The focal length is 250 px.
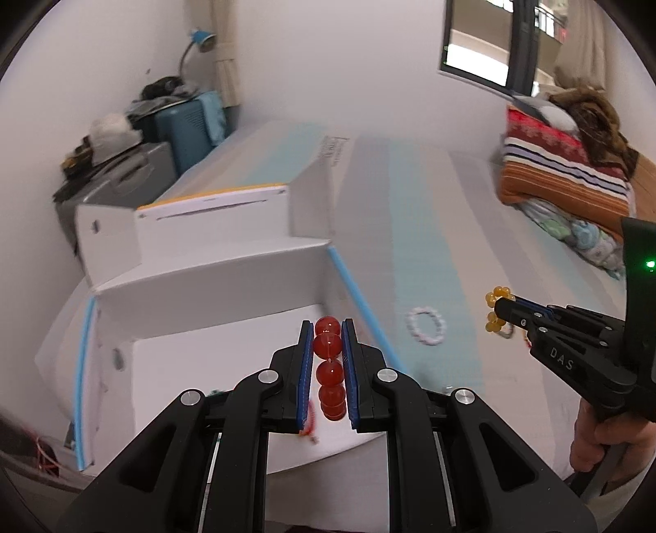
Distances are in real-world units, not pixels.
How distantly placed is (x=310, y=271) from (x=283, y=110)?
1059 millimetres

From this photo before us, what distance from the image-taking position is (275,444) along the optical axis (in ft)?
0.769

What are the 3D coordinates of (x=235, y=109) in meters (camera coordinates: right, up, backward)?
(-0.454, 0.816, -1.039)

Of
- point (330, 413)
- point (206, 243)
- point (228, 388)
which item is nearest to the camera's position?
point (330, 413)

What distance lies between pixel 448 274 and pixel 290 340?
13.14 inches

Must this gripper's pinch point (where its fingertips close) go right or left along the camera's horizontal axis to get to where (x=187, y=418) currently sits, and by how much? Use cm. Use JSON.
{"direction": "left", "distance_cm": 3.7}

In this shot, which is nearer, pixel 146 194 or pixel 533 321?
pixel 533 321

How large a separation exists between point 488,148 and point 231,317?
133.3 centimetres

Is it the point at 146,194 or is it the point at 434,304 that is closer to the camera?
the point at 434,304

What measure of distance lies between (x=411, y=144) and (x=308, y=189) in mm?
880

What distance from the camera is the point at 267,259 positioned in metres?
0.297

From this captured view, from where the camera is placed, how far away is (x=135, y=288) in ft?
0.803

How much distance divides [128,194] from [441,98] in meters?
1.300

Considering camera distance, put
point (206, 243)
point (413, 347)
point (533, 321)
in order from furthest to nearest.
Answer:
point (206, 243), point (413, 347), point (533, 321)

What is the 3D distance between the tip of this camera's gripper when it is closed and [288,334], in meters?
0.228

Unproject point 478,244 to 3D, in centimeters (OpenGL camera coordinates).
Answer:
(39.2, 6.4, -55.8)

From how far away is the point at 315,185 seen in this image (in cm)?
34.3

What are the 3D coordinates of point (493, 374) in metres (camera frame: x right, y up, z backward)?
(0.260, -0.164, -0.301)

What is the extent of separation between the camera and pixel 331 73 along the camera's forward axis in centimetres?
88.6

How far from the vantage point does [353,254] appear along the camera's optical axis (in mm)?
488

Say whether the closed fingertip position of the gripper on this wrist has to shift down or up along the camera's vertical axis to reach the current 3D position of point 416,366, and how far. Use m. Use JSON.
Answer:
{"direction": "down", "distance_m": 0.102}

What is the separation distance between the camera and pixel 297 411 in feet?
0.207

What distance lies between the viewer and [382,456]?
9.08 inches

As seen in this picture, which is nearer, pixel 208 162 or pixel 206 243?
pixel 206 243

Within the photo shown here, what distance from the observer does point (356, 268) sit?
45.8 cm

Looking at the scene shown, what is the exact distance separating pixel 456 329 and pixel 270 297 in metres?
0.297

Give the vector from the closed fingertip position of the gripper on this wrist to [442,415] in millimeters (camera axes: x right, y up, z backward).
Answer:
(35, -9, 71)
